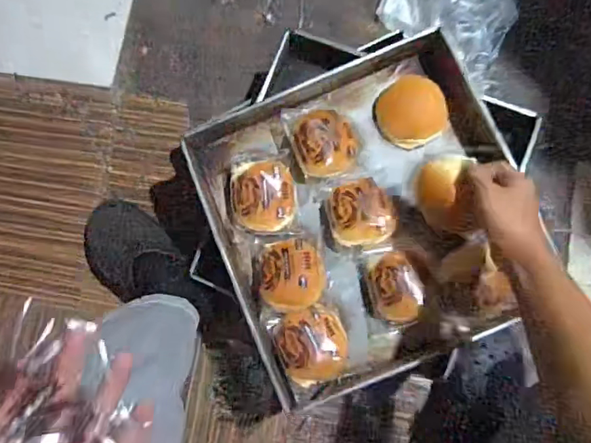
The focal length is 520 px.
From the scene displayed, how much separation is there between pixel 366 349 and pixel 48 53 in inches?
39.66

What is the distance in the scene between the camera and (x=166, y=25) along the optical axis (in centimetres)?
96.5

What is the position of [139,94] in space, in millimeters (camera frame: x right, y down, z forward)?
(-291, -238, 959)

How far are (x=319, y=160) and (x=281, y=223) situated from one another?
109 millimetres

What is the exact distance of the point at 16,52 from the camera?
118.6cm

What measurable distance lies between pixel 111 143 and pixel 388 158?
0.51 m

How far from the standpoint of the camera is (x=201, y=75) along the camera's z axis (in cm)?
96.3

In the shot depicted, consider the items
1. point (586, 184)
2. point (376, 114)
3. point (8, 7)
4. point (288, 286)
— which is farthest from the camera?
point (8, 7)

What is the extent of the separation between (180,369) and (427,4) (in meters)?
0.73

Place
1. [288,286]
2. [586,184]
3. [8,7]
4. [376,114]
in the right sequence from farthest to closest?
1. [8,7]
2. [586,184]
3. [376,114]
4. [288,286]

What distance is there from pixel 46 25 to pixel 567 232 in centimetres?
117.2

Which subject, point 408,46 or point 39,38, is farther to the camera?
point 39,38

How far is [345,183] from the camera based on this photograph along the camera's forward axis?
0.75 metres

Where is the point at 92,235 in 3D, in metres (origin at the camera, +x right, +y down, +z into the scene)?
(-0.367, 0.026, 0.930)

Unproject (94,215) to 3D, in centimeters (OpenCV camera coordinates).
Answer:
(-36.6, -1.0, 93.3)

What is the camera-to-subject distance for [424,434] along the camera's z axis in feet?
2.78

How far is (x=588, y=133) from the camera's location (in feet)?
2.92

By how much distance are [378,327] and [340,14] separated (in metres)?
0.57

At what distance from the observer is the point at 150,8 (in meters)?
0.96

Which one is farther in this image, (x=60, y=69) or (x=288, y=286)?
(x=60, y=69)

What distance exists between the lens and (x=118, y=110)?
953mm

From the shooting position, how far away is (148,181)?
940mm

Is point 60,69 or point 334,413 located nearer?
point 334,413
